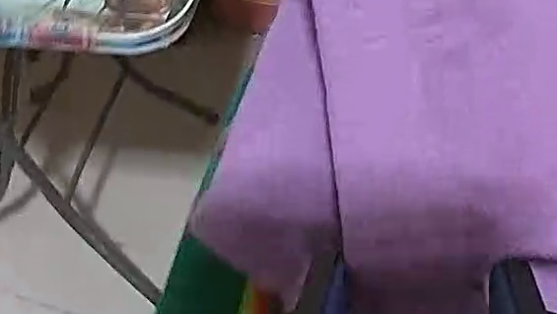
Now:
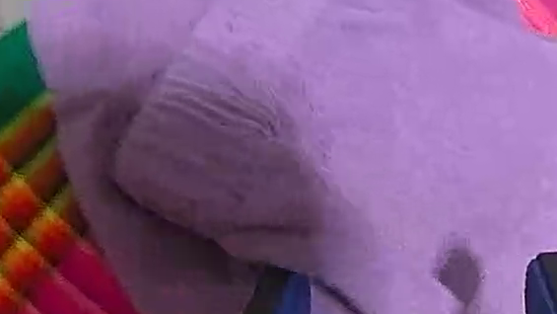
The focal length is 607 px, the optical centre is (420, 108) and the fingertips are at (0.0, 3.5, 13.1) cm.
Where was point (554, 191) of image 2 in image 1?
out of view
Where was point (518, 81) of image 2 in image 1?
out of view
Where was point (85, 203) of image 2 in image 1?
out of view
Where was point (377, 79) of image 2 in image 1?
[499, 83]
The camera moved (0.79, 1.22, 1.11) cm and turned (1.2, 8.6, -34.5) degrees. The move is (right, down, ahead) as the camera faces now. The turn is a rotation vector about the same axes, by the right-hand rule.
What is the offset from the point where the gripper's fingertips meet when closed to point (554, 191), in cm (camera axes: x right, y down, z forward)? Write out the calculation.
Match in image 1: out of view, so can't triangulate
Depth by eye ≈ 19.8 cm
Right of the camera = (x - centre x) × depth / focal length = (554 - 420) × 19.8 / 607 = 4.4 cm
Down from the camera = (y - centre y) × depth / focal length = (191 - 108) × 19.8 / 607 = 2.7 cm
Offset = (right, down, depth) - fingertips = (4.4, 2.7, 19.8) - (0.0, 3.5, 13.1) = (4.4, -0.8, 6.7) cm
Between the fingers? no
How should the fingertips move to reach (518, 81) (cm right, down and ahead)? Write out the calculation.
Match in image 1: out of view, so can't triangulate
Depth by eye ≈ 20.7 cm
Right of the camera = (x - centre x) × depth / focal length = (518 - 420) × 20.7 / 607 = 3.3 cm
Down from the camera = (y - centre y) × depth / focal length = (81 - 108) × 20.7 / 607 = -0.9 cm
Offset = (right, down, depth) - fingertips = (3.3, -0.9, 20.7) - (0.0, 3.5, 13.1) = (3.3, -4.4, 7.6) cm
Between the fingers? no
